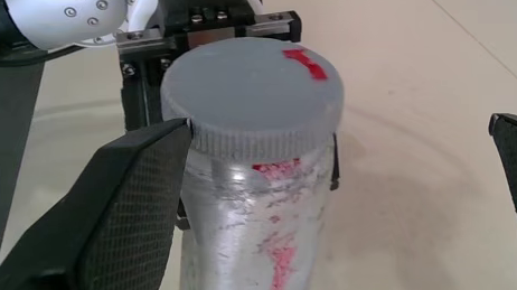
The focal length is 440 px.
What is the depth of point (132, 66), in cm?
16.8
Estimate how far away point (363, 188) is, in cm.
29.3
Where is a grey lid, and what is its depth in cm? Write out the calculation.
Pixel: (261, 105)
Endpoints: (162, 100), (342, 100)
Size in the image = 342 - 162 = 180 px
True size ≈ 4.7 cm
Distance = focal length * true size / size in the image = 440 * 4.7 / 180 = 11.5 cm
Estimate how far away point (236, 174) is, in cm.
10.9
